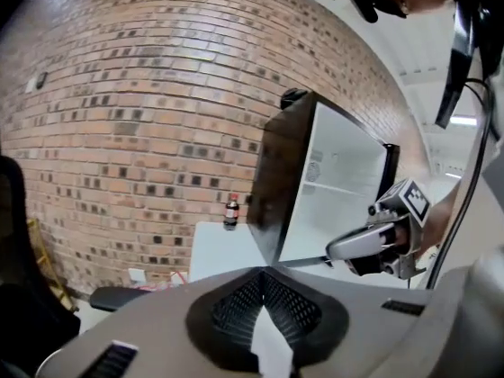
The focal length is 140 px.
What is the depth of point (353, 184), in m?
0.509
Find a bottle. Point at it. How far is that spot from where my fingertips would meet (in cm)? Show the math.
Where the fingertips would meet: at (265, 261), depth ≈ 11.0 cm
Bottle: at (231, 212), depth ≈ 52.3 cm
Ahead = object depth - fingertip depth = 52.3 - 11.0 = 41.3 cm
Right of the fingertips ≈ -10.5 cm
Down from the fingertips ≈ 0.0 cm
Total distance = √(ahead² + right² + down²) = √(41.3² + (-10.5)² + 0.0²) = 42.6 cm
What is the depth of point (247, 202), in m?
0.630
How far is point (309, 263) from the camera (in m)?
0.409
